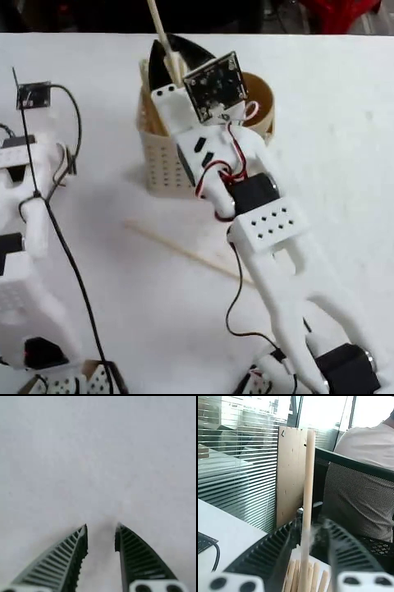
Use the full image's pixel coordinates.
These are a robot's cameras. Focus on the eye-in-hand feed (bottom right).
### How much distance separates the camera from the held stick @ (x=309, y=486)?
The held stick @ (x=309, y=486) sits about 12.7 centimeters away.

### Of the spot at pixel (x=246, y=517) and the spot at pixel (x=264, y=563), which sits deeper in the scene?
The spot at pixel (x=246, y=517) is more distant.

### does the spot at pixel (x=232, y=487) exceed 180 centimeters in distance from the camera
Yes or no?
no

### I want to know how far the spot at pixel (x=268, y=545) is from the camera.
Its depth is about 10.3 centimeters.

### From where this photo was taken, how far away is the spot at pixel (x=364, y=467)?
The spot at pixel (x=364, y=467) sits about 57.2 centimeters away.

